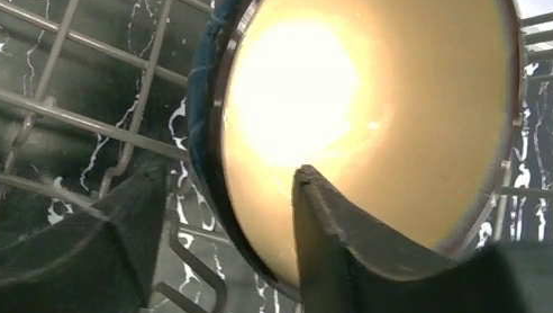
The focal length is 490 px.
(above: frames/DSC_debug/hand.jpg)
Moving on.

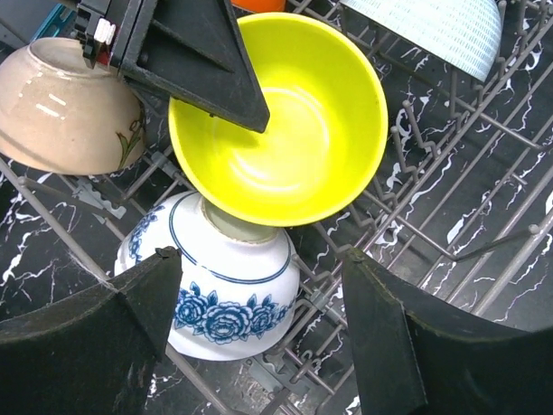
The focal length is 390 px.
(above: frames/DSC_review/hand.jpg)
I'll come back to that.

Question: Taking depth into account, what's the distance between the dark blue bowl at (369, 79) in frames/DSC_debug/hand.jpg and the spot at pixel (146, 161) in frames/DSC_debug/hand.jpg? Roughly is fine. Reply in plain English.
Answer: I'd say 13 centimetres.

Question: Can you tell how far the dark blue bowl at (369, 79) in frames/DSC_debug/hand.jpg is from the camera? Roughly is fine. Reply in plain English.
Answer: Somewhere near 18 centimetres.

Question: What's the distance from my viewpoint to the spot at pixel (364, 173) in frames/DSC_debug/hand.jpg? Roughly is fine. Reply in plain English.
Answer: The depth is 19 centimetres.

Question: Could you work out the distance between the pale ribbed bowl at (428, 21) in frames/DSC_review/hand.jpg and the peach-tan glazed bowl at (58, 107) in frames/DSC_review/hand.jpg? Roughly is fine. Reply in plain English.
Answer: They're about 24 centimetres apart.

